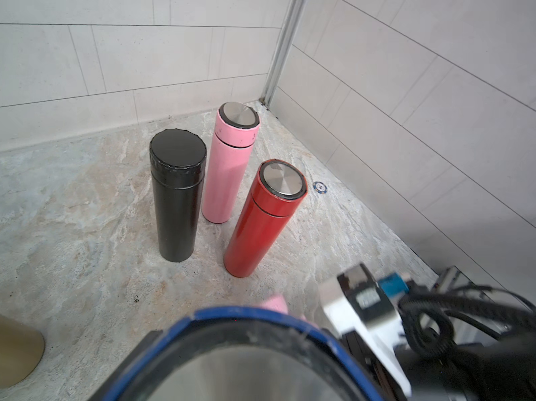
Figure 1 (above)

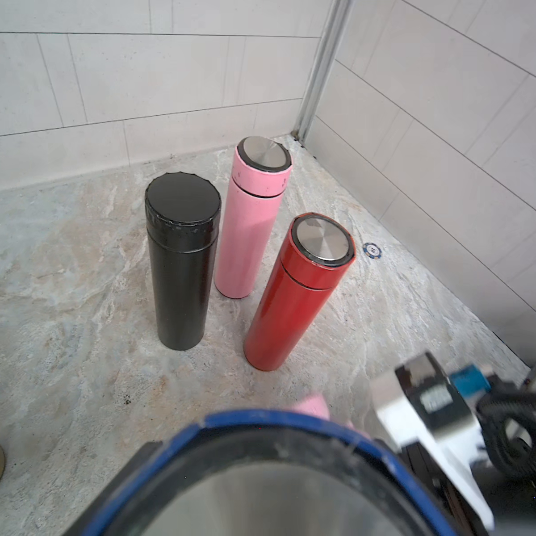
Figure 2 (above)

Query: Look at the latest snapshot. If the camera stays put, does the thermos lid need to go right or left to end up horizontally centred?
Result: right
